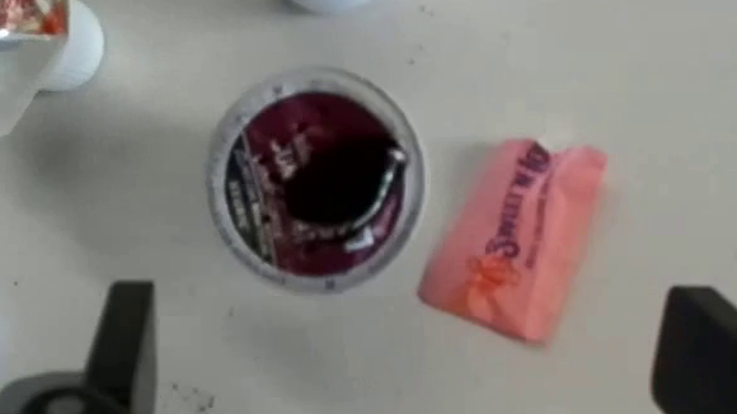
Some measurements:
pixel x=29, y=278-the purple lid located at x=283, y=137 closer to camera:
the purple lid located at x=283, y=137
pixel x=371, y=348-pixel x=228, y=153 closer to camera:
pixel x=228, y=153
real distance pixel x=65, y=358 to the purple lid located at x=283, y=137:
101 millimeters
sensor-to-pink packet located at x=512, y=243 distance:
232 millimeters
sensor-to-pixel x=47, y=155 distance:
258 millimeters
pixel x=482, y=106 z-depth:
245 millimeters
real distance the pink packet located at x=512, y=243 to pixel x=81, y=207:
118 millimeters
